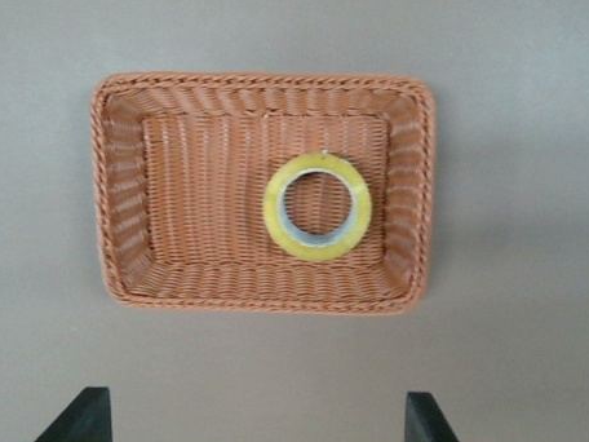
Moving the brown basket at (x=190, y=146) away from the photo's centre by pushing: which side is the pusher on, right or left?
right

Is this statement true or false: the brown basket at (x=190, y=146) is larger than the tape in real life?
true

At the same distance, could all of the tape be captured in a frame sized to just contain the brown basket at (x=190, y=146)?
yes

